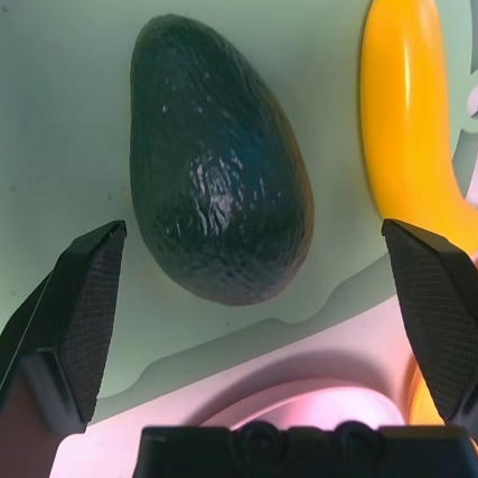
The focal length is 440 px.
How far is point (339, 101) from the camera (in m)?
0.190
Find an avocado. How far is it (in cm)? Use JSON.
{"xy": [218, 203], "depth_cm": 12.8}
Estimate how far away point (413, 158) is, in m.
0.190
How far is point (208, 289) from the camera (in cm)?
14.3
